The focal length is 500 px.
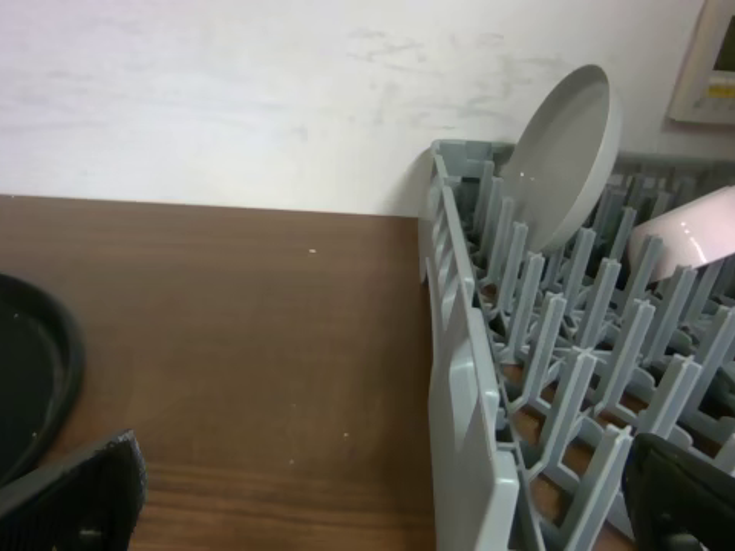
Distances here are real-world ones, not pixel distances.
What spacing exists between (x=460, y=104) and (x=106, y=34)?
388 millimetres

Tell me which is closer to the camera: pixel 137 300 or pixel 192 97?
pixel 137 300

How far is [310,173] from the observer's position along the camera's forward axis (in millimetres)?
599

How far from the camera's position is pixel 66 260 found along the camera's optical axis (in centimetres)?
49.0

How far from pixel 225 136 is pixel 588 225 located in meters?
0.429

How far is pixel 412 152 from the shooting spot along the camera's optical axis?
583 millimetres

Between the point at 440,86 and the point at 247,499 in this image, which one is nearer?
the point at 247,499

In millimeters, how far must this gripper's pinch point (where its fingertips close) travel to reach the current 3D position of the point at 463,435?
159

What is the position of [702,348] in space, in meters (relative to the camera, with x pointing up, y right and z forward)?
(-0.046, 0.211, 0.307)

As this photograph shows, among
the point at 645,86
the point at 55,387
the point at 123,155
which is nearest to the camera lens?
the point at 55,387

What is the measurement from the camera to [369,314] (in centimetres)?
43.8

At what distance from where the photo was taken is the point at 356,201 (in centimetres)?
61.6

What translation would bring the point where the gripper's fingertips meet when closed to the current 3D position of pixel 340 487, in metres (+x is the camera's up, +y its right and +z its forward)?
(-0.087, -0.017, 0.189)

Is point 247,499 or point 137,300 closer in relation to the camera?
point 247,499

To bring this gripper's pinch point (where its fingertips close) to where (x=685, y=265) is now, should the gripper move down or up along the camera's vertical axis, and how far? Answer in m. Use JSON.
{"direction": "up", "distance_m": 0.042}

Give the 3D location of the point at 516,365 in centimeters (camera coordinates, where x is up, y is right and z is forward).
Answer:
(-6.7, 11.2, 36.9)

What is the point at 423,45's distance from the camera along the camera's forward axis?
1.719 ft

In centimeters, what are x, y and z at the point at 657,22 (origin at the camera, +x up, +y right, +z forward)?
(26.4, 30.3, 50.6)

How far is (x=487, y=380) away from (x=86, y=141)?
57.4 centimetres

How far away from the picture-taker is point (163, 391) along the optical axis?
0.343 metres

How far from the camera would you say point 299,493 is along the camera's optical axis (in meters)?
0.279

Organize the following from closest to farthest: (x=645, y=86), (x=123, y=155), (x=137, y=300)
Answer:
(x=137, y=300) → (x=645, y=86) → (x=123, y=155)

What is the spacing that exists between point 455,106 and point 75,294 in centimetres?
42.7

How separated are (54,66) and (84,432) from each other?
43.7 cm

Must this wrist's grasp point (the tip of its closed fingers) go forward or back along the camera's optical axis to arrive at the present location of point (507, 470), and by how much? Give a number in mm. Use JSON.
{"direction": "forward", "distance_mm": 78}

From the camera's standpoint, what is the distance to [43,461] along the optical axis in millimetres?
289

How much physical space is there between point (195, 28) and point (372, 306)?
1.153 ft
